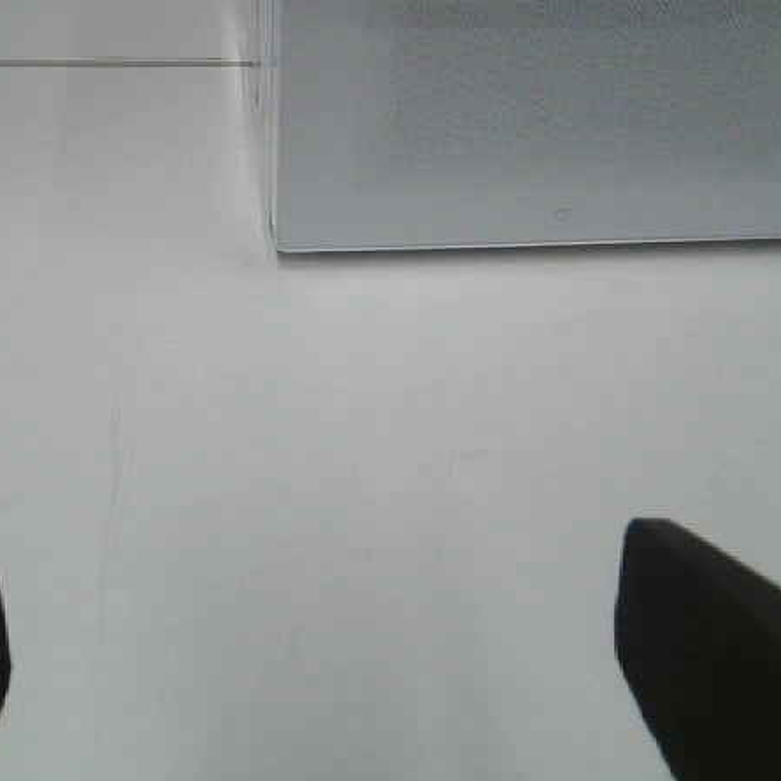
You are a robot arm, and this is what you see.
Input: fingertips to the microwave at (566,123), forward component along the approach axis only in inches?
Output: 15.6 inches.
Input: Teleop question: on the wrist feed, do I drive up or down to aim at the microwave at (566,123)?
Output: Up.
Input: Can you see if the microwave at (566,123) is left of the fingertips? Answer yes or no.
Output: No.
